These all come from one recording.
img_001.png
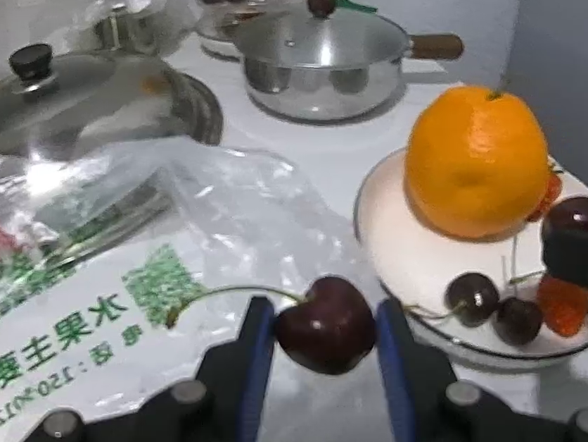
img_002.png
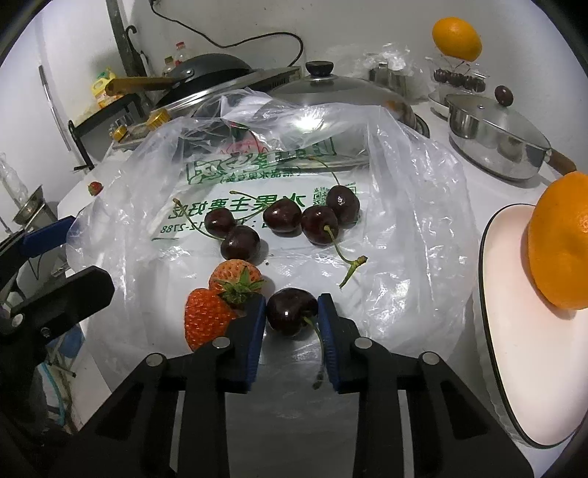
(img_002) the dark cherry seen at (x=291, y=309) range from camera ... 110 mm
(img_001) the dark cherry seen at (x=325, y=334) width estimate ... 26 mm
